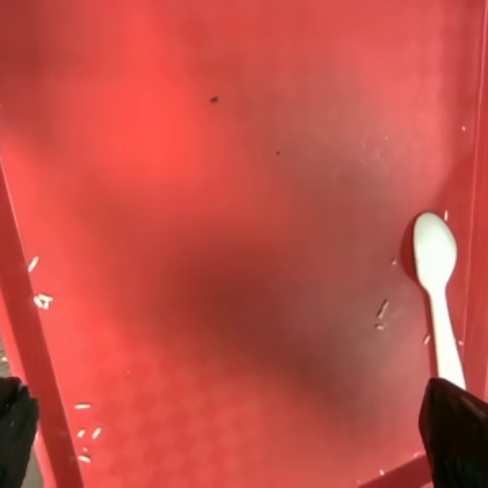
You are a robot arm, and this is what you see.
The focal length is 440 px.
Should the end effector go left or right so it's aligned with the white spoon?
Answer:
right
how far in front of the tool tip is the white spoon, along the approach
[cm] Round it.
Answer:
18
